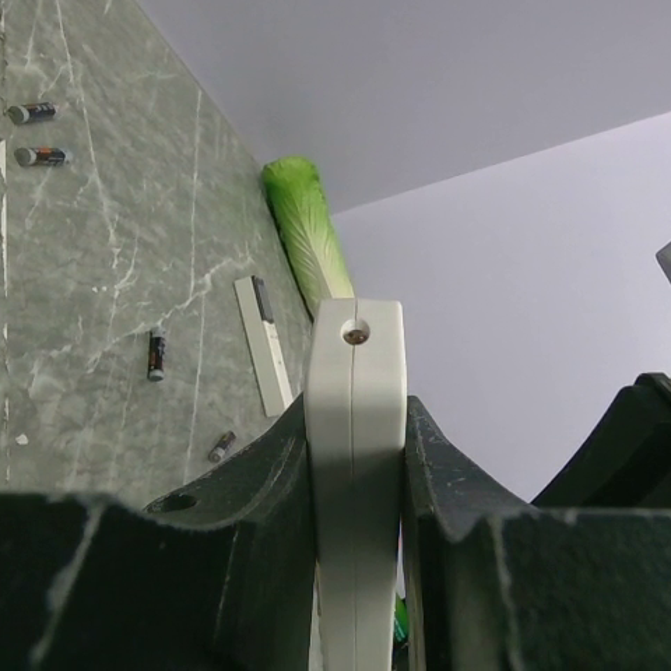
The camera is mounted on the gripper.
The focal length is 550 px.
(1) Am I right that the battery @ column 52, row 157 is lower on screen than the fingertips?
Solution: No.
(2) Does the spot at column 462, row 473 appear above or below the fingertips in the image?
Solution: In the image, the spot at column 462, row 473 is below the fingertips.
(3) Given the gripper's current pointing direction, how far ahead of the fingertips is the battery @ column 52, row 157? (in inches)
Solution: Ignoring sideways offset, the battery @ column 52, row 157 is ahead of the fingertips along the gripper's pointing direction by 8.7 in.
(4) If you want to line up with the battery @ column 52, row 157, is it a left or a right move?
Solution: Compared with the jaws, the battery @ column 52, row 157 is off to the left.
